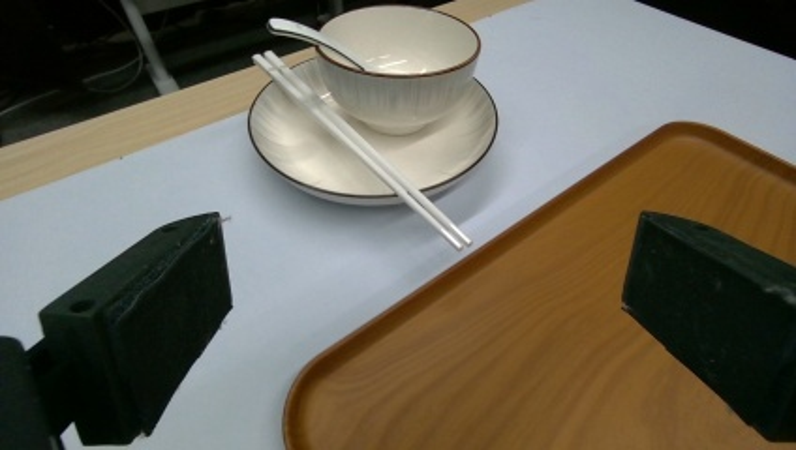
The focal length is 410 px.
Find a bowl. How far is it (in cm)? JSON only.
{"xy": [421, 45], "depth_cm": 32.2}
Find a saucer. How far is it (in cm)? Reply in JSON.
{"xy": [434, 154], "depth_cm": 30.3}
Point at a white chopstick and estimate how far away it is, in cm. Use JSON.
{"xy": [293, 87], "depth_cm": 30.6}
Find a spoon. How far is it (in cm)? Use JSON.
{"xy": [282, 27], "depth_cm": 25.7}
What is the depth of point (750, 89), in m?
0.386
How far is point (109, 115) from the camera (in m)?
0.373
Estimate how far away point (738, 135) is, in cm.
33.9
